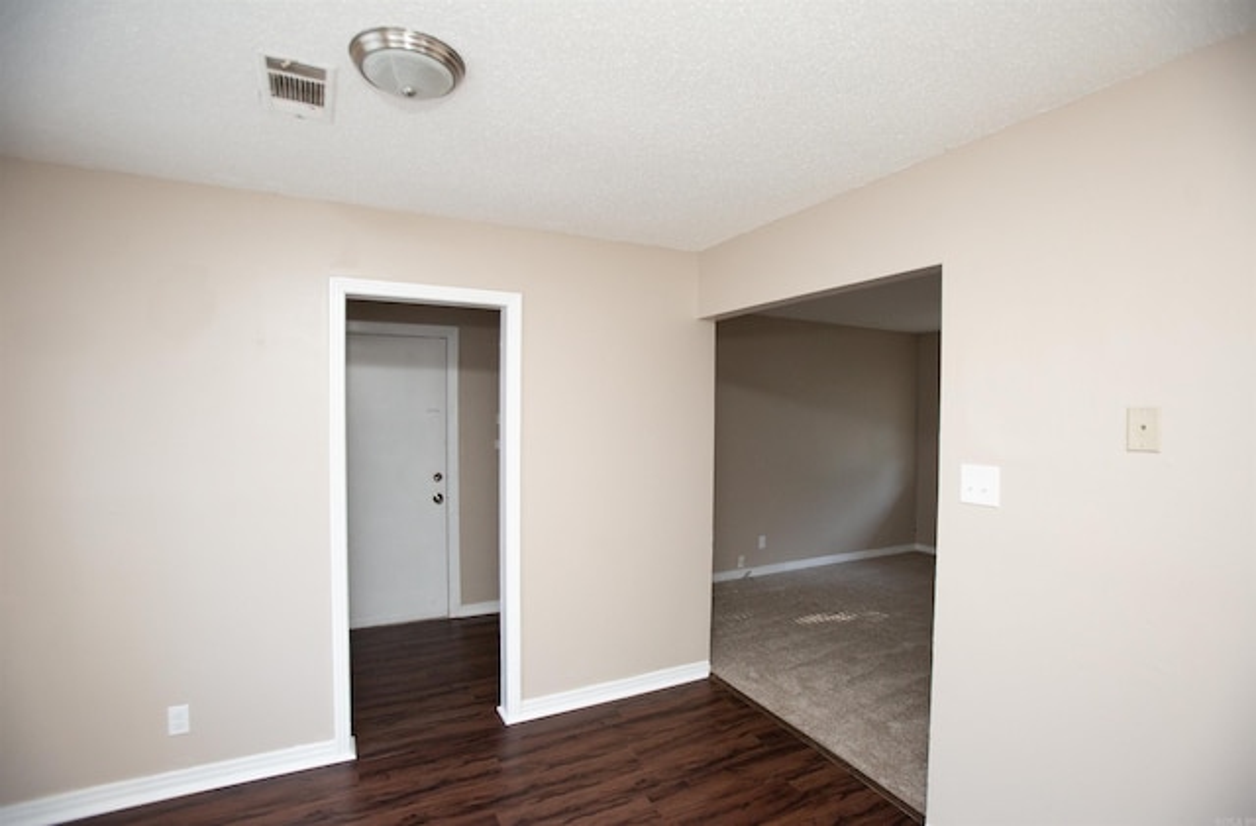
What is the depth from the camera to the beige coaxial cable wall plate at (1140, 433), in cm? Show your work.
Edges: (1143, 406), (1143, 453)
True size across the line of sight ≈ 12.2 cm
Apparent size = 453 - 406 = 47 px
Focal length ≈ 570 px
Distance = focal length * true size / apparent size = 570 * 12.2 / 47 = 148.0 cm
